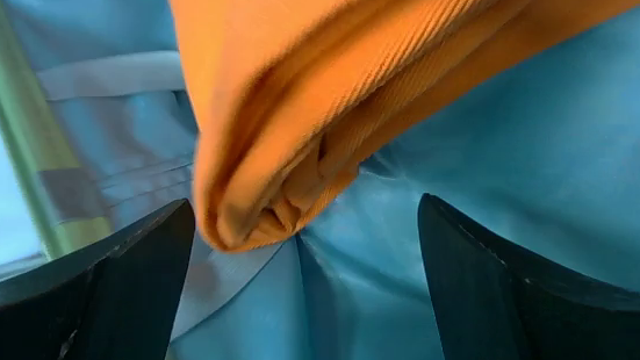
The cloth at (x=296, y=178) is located 0.4 inches from the end effector's fingertips.
